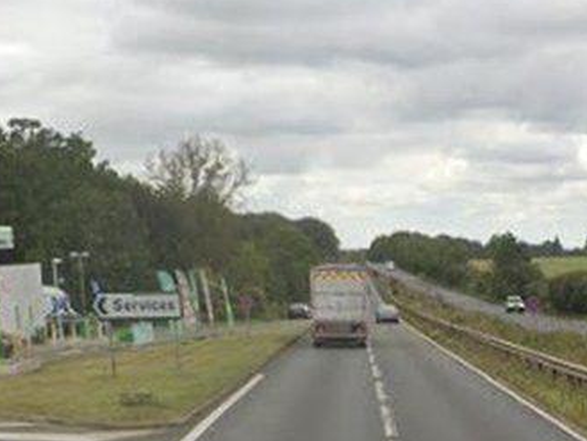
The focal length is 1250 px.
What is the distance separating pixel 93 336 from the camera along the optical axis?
79478mm

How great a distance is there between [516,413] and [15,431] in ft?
29.5

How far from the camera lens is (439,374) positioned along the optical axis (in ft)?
119

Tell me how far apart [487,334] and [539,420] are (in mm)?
27935

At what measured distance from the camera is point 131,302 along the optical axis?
3353 centimetres

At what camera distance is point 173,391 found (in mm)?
28267

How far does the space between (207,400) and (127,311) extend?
24.5 ft

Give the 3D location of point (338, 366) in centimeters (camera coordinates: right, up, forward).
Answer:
(147, -476, 4083)

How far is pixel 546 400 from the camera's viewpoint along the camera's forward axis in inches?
1003

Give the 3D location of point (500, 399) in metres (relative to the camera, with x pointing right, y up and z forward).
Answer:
(4.51, -3.93, 27.04)

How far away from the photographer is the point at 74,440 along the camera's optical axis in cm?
2067

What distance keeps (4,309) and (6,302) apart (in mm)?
610

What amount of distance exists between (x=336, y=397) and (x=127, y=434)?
8011 millimetres

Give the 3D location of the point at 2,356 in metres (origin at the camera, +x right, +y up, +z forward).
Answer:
(-10.41, -4.98, 48.24)

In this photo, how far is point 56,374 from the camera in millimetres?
38653

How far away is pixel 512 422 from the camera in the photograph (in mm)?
21804

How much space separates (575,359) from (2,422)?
14383 mm

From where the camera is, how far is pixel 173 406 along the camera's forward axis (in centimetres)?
2504
